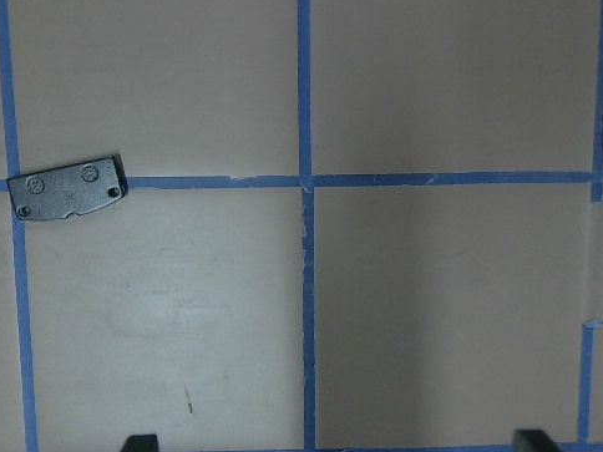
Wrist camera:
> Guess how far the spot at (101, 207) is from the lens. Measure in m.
0.465 m
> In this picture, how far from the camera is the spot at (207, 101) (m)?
0.468 m
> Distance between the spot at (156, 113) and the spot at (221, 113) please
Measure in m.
0.052 m
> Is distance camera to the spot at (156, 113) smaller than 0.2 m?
no
